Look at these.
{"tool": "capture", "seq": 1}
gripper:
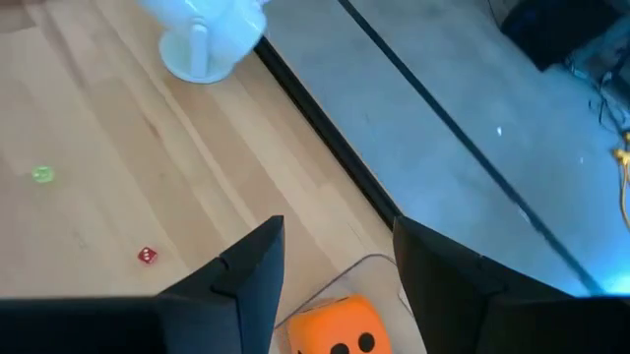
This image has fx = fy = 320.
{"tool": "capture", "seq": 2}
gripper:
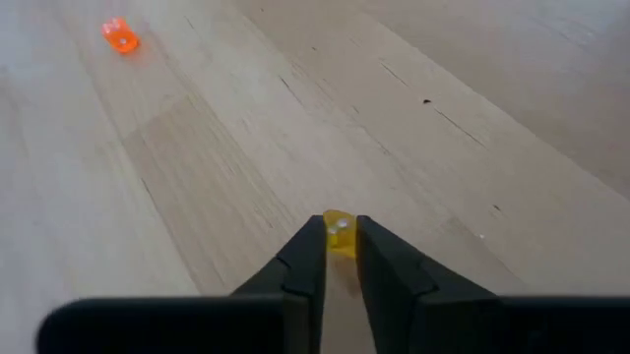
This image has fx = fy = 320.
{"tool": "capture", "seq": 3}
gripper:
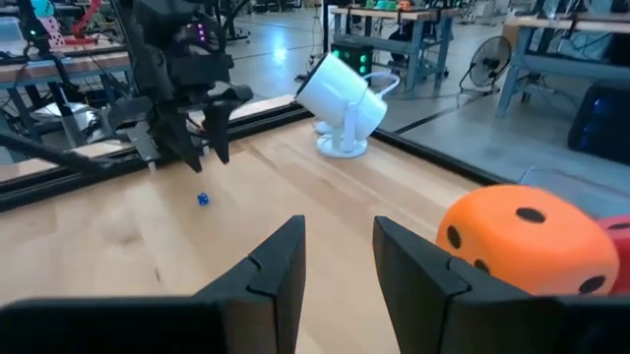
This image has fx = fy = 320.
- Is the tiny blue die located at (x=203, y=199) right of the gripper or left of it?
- Left.
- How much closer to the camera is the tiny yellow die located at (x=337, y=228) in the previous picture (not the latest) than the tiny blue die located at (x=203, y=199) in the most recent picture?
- 39 cm.
